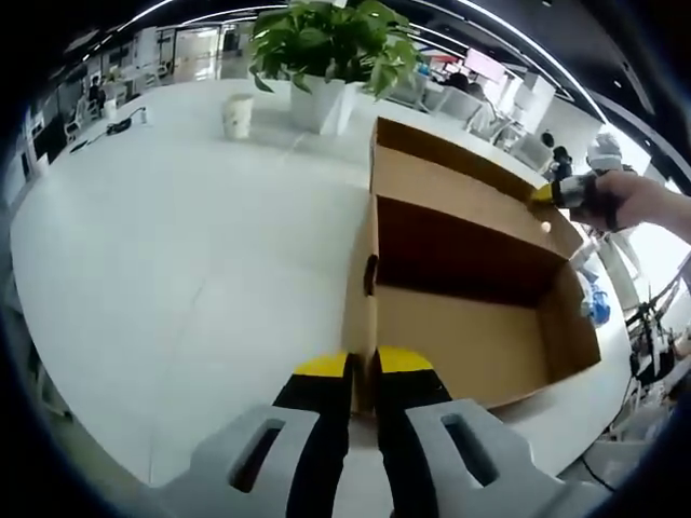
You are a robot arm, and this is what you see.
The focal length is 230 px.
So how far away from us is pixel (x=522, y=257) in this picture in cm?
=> 21.1
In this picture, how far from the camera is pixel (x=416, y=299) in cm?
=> 22.1
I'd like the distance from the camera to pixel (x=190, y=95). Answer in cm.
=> 55.9
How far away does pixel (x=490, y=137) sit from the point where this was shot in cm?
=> 212.0
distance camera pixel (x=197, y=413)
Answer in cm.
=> 11.2
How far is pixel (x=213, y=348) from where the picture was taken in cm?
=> 15.2
